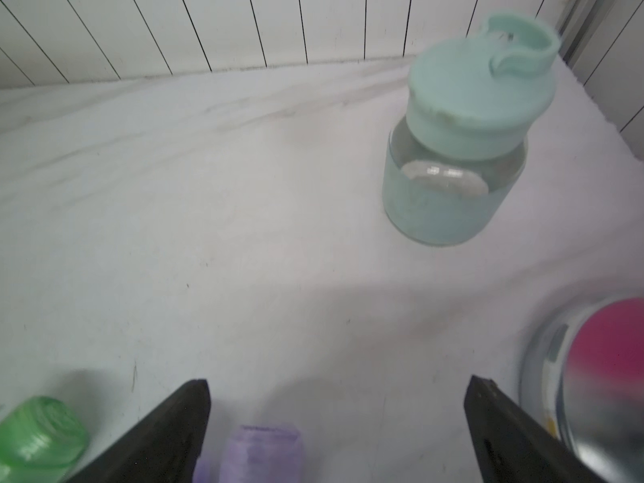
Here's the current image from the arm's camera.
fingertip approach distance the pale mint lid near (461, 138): 8 centimetres
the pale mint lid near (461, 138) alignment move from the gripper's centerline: right: 6 centimetres, up: 7 centimetres
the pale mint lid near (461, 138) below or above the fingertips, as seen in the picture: above
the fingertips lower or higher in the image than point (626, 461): higher
